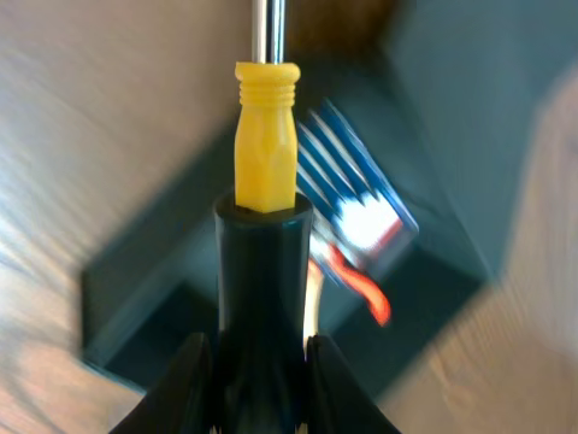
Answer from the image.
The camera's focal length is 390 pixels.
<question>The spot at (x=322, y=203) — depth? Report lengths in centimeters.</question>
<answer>25.6 cm</answer>
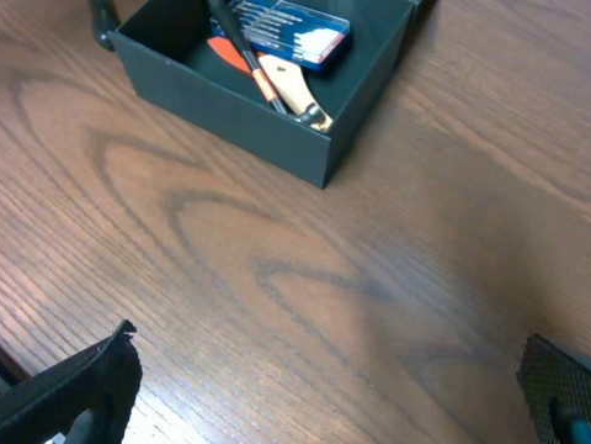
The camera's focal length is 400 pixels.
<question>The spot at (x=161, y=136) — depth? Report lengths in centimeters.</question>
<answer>38.0 cm</answer>
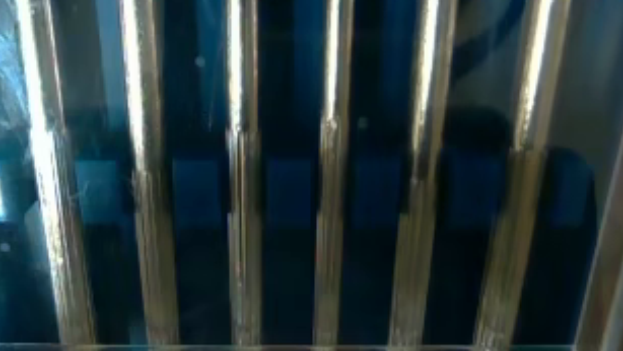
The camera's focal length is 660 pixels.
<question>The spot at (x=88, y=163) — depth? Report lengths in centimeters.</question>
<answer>6.7 cm</answer>
